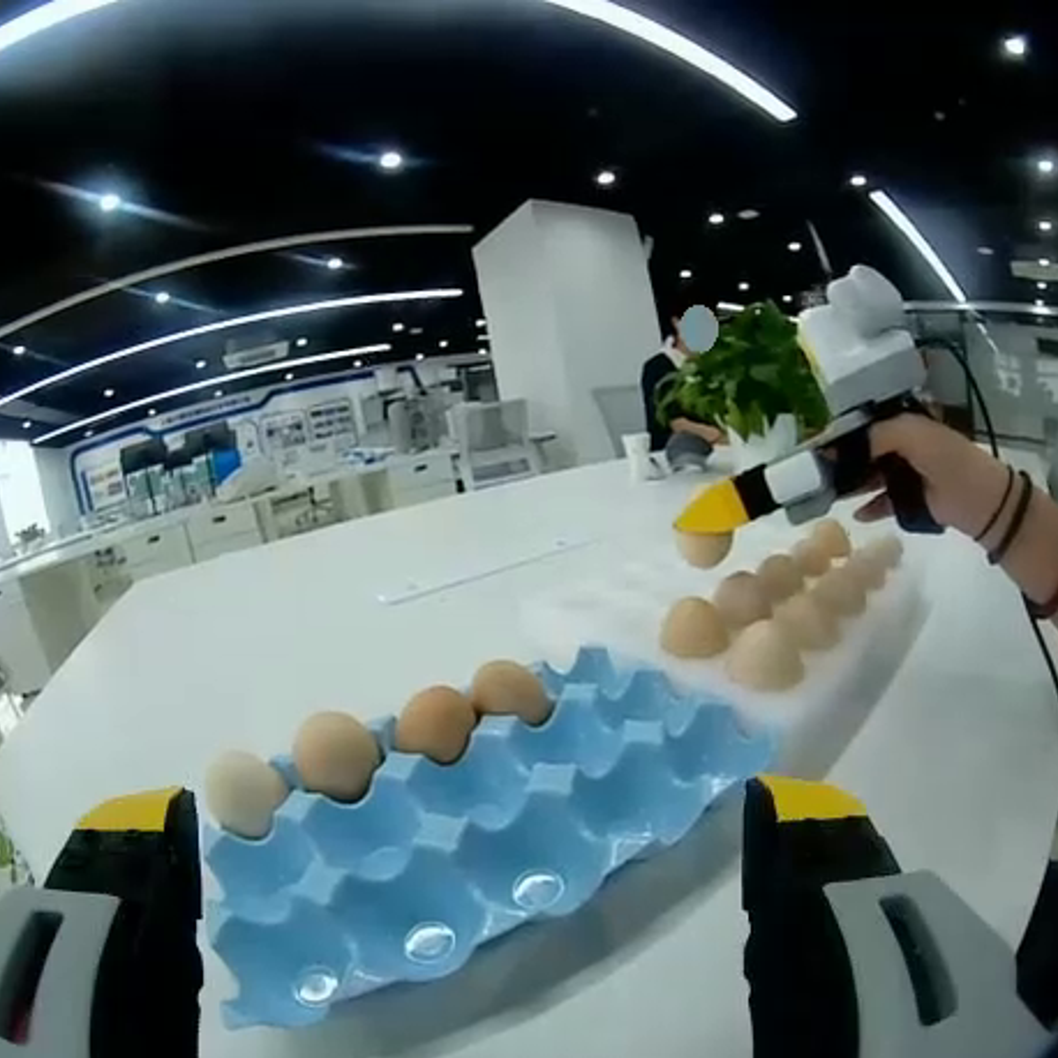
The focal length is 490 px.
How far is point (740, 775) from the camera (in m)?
0.170
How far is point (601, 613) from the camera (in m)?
0.335
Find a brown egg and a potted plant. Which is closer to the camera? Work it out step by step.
Brown egg: pixel (437, 717), depth ~ 21.9 cm
Potted plant: pixel (751, 386), depth ~ 70.2 cm
Depths: 21.9 < 70.2
Closer: brown egg
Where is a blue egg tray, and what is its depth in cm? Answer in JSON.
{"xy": [377, 890], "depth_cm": 14.4}
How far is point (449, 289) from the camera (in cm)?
507.0
